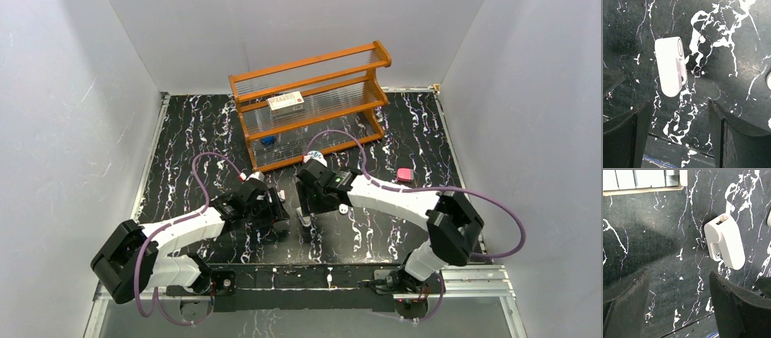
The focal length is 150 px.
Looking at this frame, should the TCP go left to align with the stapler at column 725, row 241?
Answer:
no
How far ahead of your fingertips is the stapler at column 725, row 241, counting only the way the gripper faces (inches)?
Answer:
The stapler at column 725, row 241: 1.3 inches.
